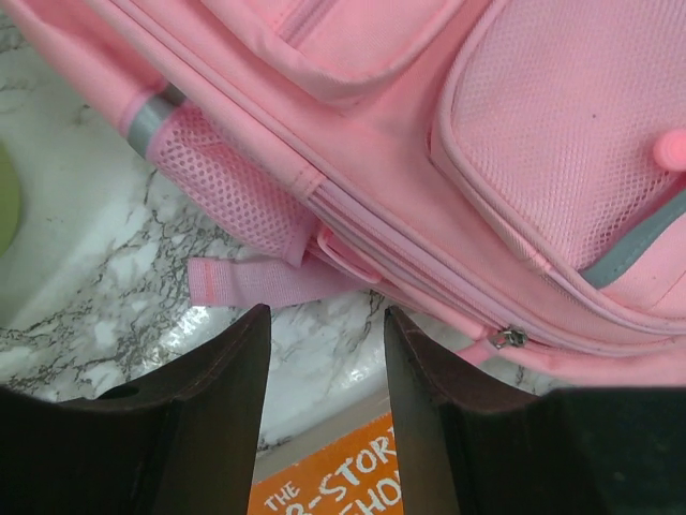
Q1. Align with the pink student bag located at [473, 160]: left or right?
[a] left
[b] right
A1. b

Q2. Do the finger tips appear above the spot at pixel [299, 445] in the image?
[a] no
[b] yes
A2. b

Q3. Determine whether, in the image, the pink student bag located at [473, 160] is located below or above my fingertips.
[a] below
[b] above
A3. b

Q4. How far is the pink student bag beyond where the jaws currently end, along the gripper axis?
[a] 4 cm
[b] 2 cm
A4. a

